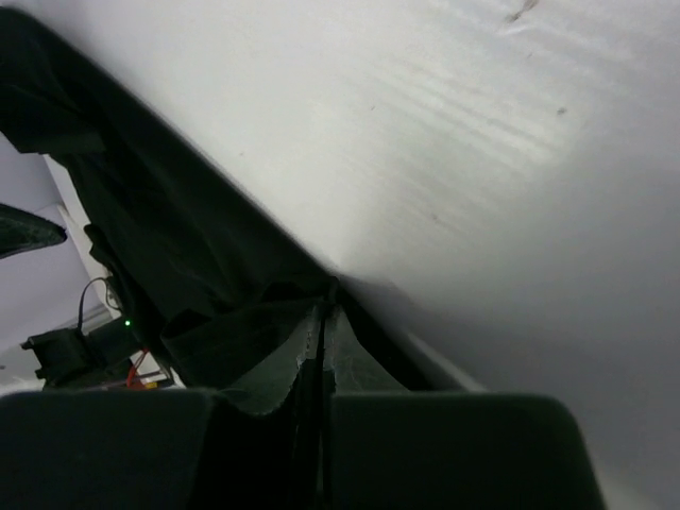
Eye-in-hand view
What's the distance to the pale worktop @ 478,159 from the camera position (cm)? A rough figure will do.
about 9 cm
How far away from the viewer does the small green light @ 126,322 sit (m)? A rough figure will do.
about 0.61 m
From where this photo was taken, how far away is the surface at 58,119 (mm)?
about 280 mm
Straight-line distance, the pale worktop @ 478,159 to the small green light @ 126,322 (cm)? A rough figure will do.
about 63 cm
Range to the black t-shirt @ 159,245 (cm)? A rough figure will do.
about 30 cm
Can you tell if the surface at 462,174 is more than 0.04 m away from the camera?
yes
